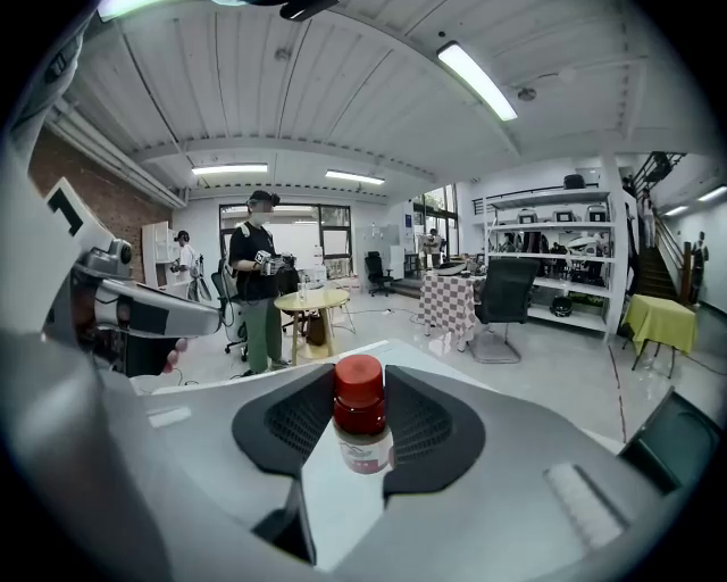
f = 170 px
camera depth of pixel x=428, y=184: 3.7 meters.
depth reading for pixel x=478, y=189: 4.6 meters.
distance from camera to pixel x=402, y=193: 4.6 meters.
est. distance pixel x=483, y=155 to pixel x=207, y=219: 6.3 meters.
